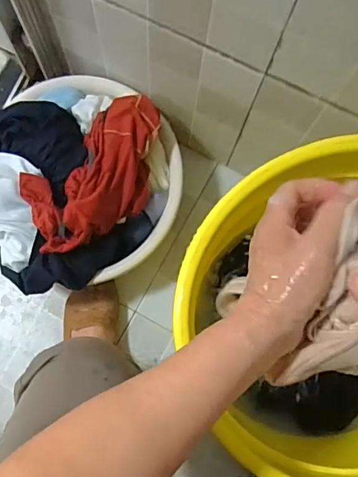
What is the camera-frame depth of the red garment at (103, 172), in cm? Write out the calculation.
Edges: (32, 221), (160, 118)
Real span across the view ≈ 23.5 cm
Span in the image = √((160 - 32)² + (221 - 118)²) = 164 px
Focal length ≈ 460 px
Distance from the camera = focal length × real span / span in the image = 460 × 23.5 / 164 = 65.9 cm
